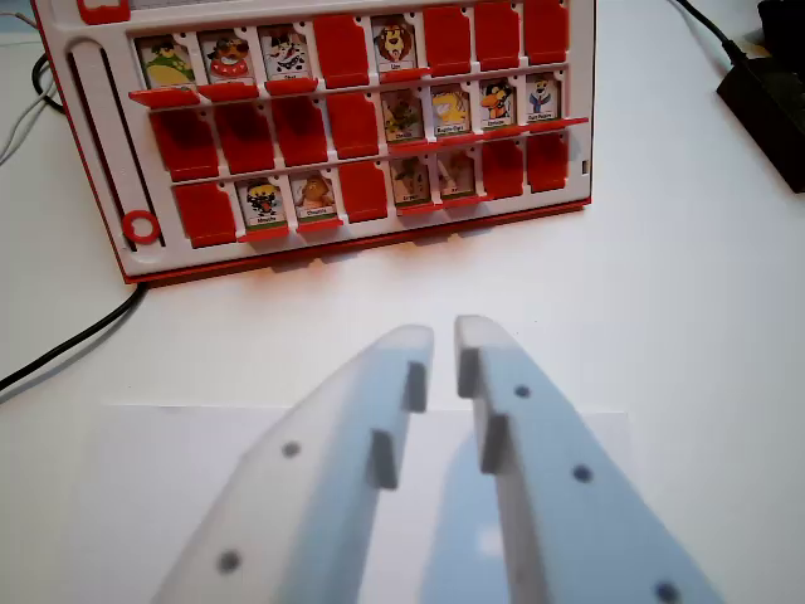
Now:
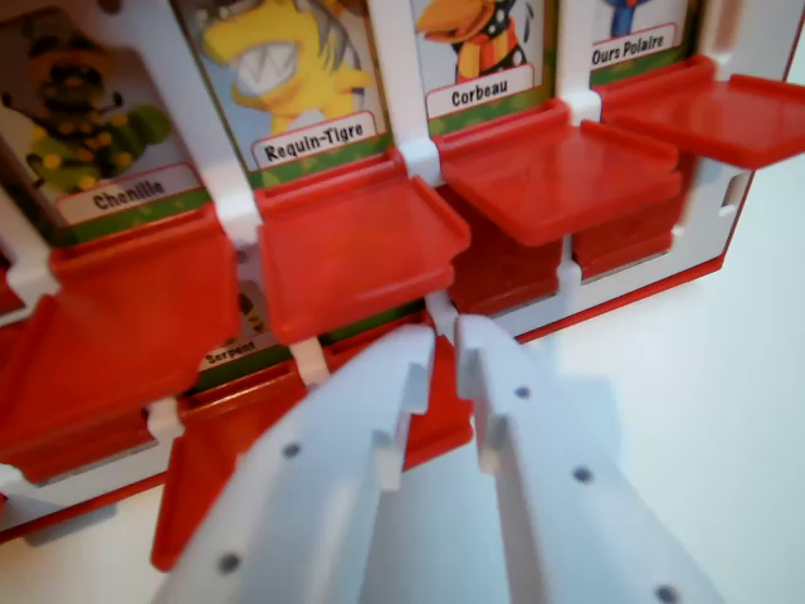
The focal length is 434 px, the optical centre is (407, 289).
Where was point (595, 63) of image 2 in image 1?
[529, 119]
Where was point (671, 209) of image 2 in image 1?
[562, 168]
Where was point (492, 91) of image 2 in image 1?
[499, 122]
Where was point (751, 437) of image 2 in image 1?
[606, 265]
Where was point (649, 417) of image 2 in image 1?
[561, 253]
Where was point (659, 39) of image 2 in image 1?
[549, 115]
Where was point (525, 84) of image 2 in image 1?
[509, 122]
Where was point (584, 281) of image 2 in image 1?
[532, 192]
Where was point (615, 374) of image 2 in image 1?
[548, 237]
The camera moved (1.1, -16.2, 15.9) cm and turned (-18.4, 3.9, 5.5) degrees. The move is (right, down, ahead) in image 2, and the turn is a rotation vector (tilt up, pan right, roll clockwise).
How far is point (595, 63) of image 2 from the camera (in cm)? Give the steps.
In image 1: (529, 119)
Lens distortion: small
Without the rotation = (529, 119) rotated by (18.4, -3.9, -5.5) degrees = (492, -80)
Shift in y = -80 − 63 = -143 px
Pixels from centre = -80 − 289 = -369 px
Depth = (focal length × move down − pixels from centre × move ahead) ÷ shift = (434 × (-16.2) − (-369) × 15.9) ÷ (-143) = (-7030.8 − (-5867.1)) ÷ (-143) = -1163.7 ÷ (-143) = 8.1 cm
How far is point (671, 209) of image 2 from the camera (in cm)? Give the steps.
In image 1: (562, 168)
Lens distortion: small
Without the rotation = (562, 168) rotated by (18.4, -3.9, -5.5) degrees = (531, -14)
Shift in y = -14 − 209 = -223 px
Pixels from centre = -14 − 289 = -303 px
Depth = (focal length × move down − pixels from centre × move ahead) ÷ shift = (434 × (-16.2) − (-303) × 15.9) ÷ (-223) = (-7030.8 − (-4817.7)) ÷ (-223) = -2213.1 ÷ (-223) = 9.9 cm
